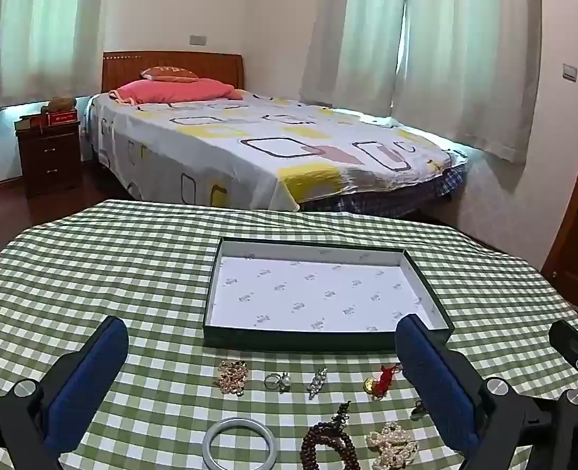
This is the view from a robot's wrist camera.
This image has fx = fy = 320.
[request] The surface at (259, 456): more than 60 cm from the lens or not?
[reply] No
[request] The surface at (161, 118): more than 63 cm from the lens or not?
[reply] Yes
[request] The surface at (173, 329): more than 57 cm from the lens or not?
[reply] No
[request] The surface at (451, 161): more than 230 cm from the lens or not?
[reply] No
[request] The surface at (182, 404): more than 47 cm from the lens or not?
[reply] No
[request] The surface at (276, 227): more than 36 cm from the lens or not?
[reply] Yes
